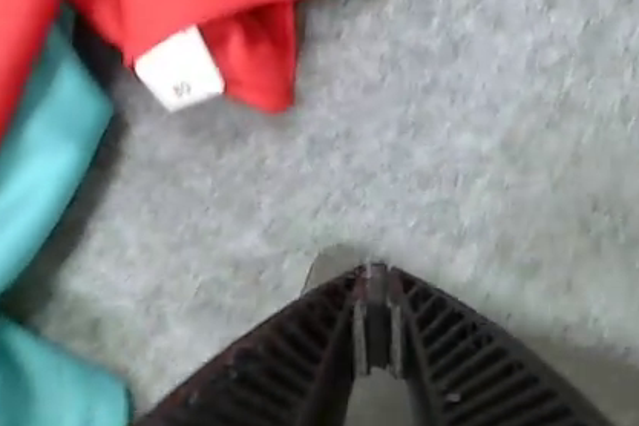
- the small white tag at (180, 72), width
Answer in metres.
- ~0.016 m
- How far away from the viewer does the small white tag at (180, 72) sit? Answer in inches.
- ~6.2 in
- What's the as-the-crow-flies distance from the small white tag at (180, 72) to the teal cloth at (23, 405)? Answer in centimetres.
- ~9.3 cm
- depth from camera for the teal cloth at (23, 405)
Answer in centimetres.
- ~17.4 cm
